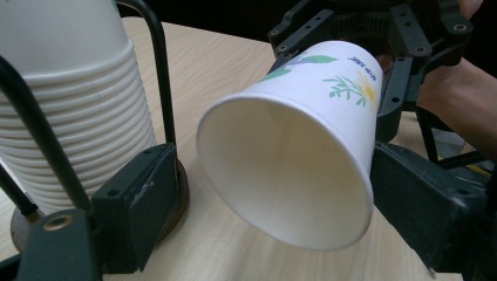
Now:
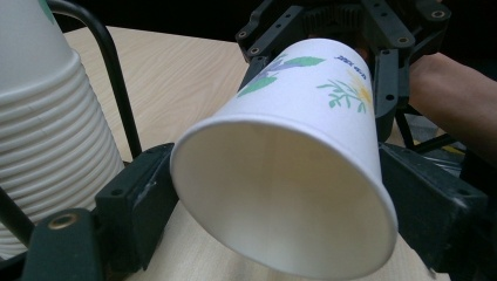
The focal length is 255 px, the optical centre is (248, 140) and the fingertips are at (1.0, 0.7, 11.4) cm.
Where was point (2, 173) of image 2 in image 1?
[63, 141]
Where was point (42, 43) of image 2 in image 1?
[107, 29]
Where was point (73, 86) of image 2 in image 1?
[126, 69]
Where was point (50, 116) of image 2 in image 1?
[108, 93]
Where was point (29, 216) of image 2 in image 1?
[81, 181]
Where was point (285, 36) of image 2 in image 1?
[313, 37]
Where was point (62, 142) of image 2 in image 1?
[112, 119]
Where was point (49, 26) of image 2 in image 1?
[113, 14]
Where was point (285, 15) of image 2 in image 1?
[316, 18]
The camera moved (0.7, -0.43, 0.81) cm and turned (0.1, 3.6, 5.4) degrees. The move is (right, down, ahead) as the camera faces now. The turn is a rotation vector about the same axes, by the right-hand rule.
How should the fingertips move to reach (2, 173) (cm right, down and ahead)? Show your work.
In image 1: (63, 141)
Lens distortion: small
With the camera's turn undone = (63, 141) rotated by (-0.1, -3.6, -5.4) degrees = (38, 161)
Parallax in x = 38 - 2 = 36 px
Pixels from centre = 38 - 248 = -210 px
Depth = (focal length * move right - pixels from centre * move ahead) / parallax = (255 * 0.7 - (-210) * 0.81) / 36 = (178.5 - (-170.1)) / 36 = 348.6 / 36 = 9.7 cm
Right of the camera = (x - centre x) * depth / focal length = (2 - 248) * 9.7 / 255 = -9.4 cm
Down from the camera = (y - centre y) * depth / focal length = (173 - 140) * 9.7 / 255 = 1.3 cm
Offset = (right, down, depth) - fingertips = (-9.4, 1.3, 9.7) - (1.0, 0.7, 11.4) = (-10.4, 0.6, -1.7) cm
Is that point where the fingertips would close? no
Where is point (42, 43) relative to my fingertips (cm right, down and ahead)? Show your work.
In image 1: (107, 29)
Lens distortion: small
With the camera's turn undone = (107, 29) rotated by (-0.1, -3.6, -5.4) degrees = (75, 40)
Parallax in x = 75 - 42 = 33 px
Pixels from centre = 75 - 248 = -173 px
Depth = (focal length * move right - pixels from centre * move ahead) / parallax = (255 * 0.7 - (-173) * 0.81) / 33 = (178.5 - (-140.13)) / 33 = 318.63 / 33 = 9.7 cm
Right of the camera = (x - centre x) * depth / focal length = (42 - 248) * 9.7 / 255 = -7.8 cm
Down from the camera = (y - centre y) * depth / focal length = (43 - 140) * 9.7 / 255 = -3.7 cm
Offset = (right, down, depth) - fingertips = (-7.8, -3.7, 9.7) - (1.0, 0.7, 11.4) = (-8.8, -4.4, -1.7) cm
Is that point where the fingertips would close? no
